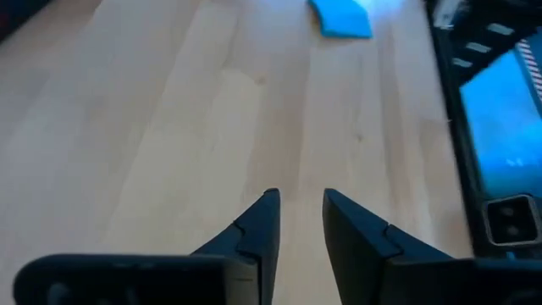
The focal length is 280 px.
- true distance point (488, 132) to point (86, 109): 459 mm
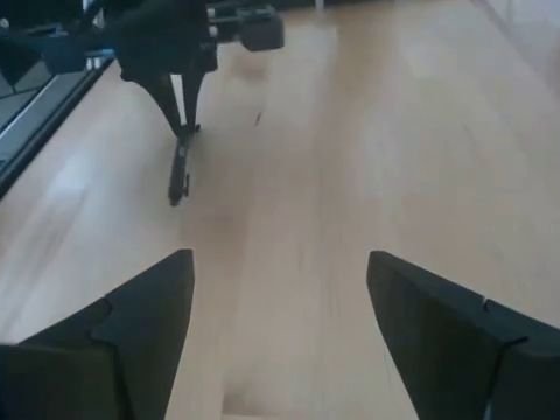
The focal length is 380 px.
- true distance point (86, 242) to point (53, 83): 334 mm
